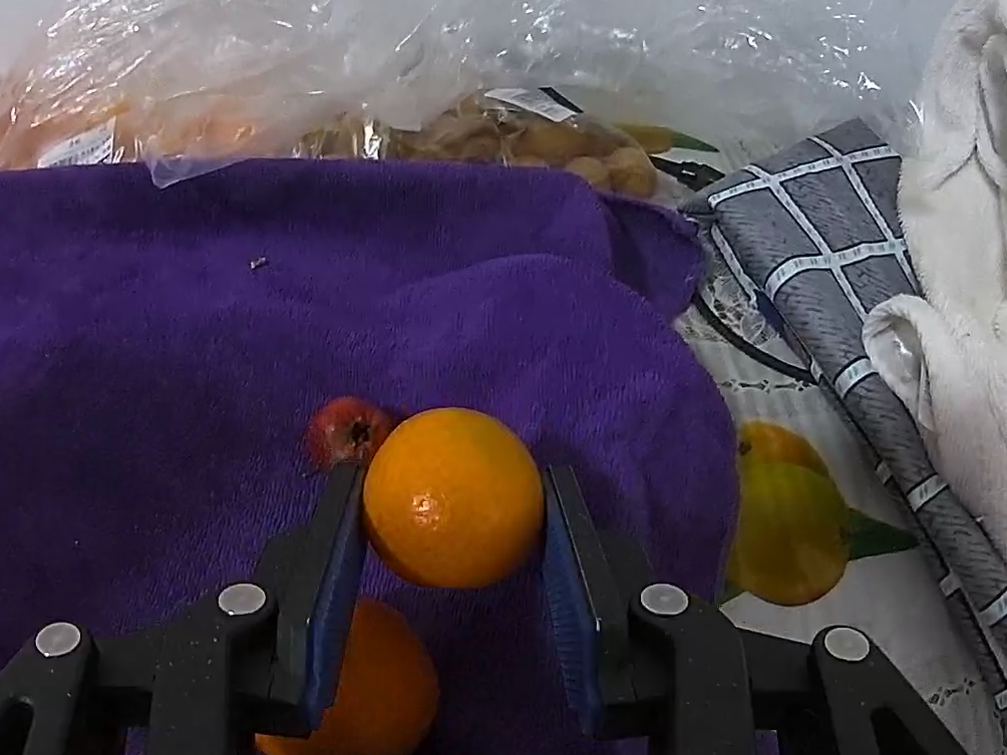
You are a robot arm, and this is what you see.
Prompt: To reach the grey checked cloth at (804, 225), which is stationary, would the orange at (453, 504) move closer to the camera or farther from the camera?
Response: farther

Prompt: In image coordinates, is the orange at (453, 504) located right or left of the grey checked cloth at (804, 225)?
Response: left

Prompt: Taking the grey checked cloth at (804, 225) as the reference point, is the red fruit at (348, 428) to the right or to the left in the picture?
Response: left

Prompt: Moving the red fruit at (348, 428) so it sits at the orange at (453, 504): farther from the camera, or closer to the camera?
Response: closer

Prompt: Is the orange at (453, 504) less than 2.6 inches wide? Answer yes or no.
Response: yes

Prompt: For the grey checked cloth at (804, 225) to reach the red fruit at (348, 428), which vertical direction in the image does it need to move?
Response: down

